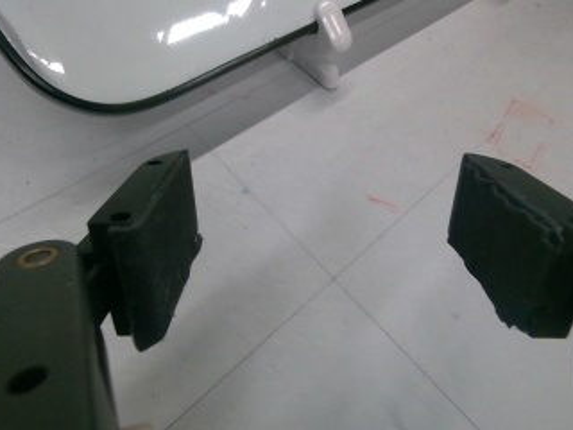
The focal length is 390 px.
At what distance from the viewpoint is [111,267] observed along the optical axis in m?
0.079

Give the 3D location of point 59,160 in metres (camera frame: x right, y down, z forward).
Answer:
(-0.090, -0.022, 0.158)

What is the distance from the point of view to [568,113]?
0.700 ft

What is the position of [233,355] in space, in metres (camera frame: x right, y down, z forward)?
(-0.017, 0.046, 0.128)

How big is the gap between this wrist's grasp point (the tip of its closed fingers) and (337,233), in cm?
5.1

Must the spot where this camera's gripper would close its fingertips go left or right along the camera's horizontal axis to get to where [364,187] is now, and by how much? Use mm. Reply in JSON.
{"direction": "right", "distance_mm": 25}

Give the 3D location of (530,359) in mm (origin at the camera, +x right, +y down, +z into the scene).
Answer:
(91, 54, 140)

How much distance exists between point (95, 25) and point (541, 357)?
194 millimetres

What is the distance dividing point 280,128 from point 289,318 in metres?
0.087

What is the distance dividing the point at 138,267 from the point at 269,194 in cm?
8.8

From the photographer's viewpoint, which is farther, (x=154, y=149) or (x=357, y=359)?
(x=154, y=149)

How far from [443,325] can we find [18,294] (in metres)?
0.131

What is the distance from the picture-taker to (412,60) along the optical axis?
0.218m

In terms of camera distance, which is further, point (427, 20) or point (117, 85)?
point (427, 20)

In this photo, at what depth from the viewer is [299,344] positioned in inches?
5.21

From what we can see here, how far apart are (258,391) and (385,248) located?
0.072 metres

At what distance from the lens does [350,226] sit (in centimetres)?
15.8

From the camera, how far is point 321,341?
13.4 centimetres

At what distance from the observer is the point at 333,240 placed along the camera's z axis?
6.07 inches

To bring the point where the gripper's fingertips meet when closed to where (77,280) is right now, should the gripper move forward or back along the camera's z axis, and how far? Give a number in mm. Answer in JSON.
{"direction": "back", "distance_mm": 38}

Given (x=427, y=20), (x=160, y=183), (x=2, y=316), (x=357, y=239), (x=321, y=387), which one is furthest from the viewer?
(x=427, y=20)

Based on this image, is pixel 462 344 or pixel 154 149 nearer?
pixel 462 344

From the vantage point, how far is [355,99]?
196 millimetres

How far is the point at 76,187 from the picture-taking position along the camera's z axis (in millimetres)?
152

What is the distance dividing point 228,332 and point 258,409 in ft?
0.085

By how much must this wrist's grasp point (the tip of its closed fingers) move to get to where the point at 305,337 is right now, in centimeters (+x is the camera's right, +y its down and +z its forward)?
(-0.2, 4.7, 2.6)

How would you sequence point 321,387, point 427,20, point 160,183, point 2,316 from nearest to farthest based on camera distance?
point 2,316
point 160,183
point 321,387
point 427,20
